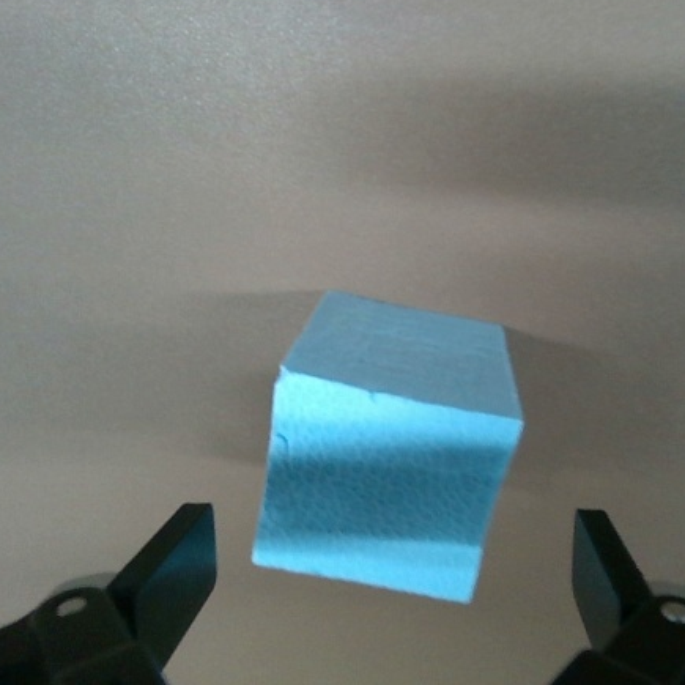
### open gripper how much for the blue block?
55mm

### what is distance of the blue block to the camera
141mm

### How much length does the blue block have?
77mm

